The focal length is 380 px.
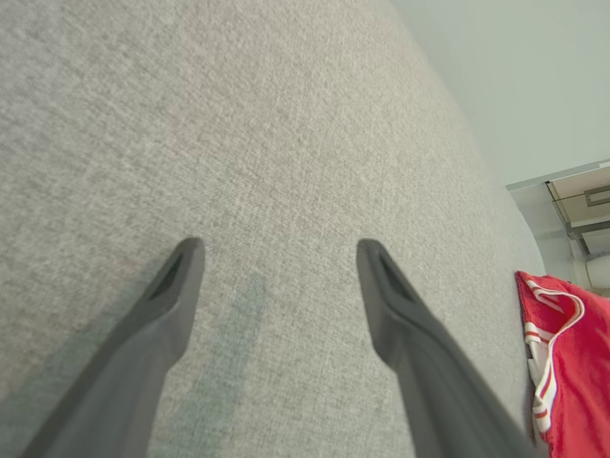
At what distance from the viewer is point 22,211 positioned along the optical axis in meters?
0.076

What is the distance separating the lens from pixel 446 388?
0.069 m

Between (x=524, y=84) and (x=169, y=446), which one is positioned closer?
(x=169, y=446)

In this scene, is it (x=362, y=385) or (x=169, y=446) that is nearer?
(x=169, y=446)

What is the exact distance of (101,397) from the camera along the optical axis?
0.058 m

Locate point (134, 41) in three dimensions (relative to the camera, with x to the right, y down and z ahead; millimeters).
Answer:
(-47, -52, 102)

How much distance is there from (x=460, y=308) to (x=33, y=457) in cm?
23.4

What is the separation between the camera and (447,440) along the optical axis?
0.206 ft

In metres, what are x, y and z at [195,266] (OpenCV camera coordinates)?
(-0.027, 0.009, 0.091)

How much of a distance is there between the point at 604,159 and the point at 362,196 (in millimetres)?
852

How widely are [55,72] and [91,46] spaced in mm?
13

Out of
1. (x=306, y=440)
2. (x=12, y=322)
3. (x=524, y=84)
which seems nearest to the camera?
(x=12, y=322)

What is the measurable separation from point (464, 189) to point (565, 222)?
153.11 inches

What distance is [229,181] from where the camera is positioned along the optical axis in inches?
4.67

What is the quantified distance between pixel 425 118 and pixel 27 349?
0.852ft

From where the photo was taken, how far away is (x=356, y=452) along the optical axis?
149 mm

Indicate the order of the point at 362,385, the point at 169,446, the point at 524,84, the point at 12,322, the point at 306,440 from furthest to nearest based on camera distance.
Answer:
the point at 524,84 > the point at 362,385 > the point at 306,440 > the point at 169,446 > the point at 12,322

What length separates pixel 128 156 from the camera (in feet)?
0.311

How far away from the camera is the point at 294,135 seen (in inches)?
5.76

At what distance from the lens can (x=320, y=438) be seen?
0.135 meters

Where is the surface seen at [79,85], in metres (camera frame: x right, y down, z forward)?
(-0.055, -0.035, 0.088)

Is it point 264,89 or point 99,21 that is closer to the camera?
point 99,21

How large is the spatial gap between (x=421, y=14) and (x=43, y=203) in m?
0.655
